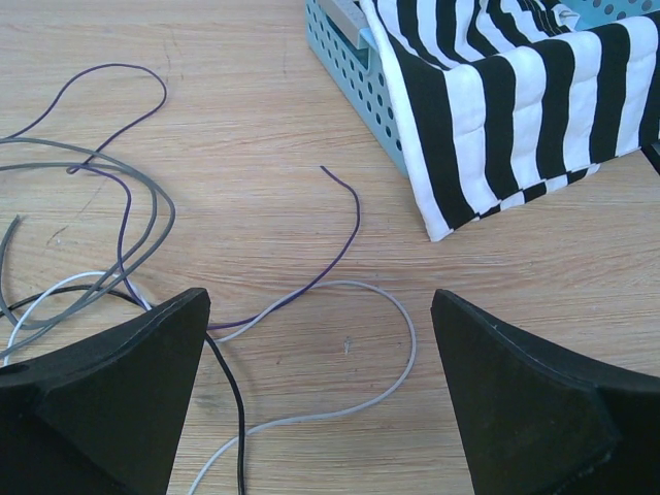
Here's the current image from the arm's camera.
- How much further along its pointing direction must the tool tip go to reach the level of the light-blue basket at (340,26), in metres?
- 0.196 m.
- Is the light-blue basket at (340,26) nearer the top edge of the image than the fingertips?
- Yes.
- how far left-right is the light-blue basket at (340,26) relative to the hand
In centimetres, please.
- Right 1.1 cm.
